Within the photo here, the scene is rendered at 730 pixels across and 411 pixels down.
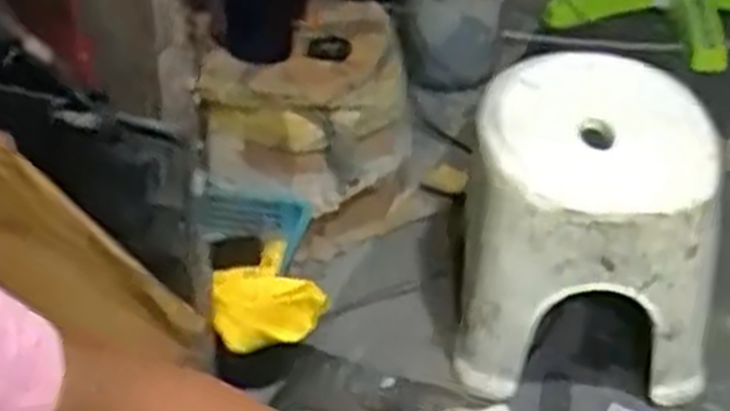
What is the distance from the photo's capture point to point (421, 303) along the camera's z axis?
1157 millimetres

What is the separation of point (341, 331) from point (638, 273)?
1.220 ft

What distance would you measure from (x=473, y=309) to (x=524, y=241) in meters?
0.120

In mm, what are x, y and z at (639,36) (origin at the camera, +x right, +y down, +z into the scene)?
(501, -307, 1885)

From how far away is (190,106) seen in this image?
86.1 cm

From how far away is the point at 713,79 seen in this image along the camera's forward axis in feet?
6.027

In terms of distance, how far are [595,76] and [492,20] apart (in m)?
0.569

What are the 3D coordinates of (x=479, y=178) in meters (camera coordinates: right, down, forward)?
(0.113, -0.026, 1.019)

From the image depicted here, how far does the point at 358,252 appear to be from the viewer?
1237 millimetres

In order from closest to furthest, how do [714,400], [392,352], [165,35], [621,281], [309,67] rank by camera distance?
[165,35] → [621,281] → [714,400] → [392,352] → [309,67]

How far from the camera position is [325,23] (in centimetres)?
132.6

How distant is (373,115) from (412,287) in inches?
8.36

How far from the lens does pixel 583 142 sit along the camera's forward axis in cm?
103.8

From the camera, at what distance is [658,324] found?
0.970 meters

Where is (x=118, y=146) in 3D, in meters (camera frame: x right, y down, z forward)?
(-0.196, -0.046, 0.835)

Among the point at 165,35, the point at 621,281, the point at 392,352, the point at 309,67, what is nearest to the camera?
the point at 165,35

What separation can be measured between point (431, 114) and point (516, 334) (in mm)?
773

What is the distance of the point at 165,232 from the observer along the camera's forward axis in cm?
83.9

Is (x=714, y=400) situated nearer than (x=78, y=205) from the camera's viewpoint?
No

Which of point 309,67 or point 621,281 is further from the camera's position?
point 309,67

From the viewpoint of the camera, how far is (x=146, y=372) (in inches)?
13.62

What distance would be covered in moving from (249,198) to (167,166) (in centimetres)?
41.6

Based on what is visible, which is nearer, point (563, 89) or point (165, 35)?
point (165, 35)
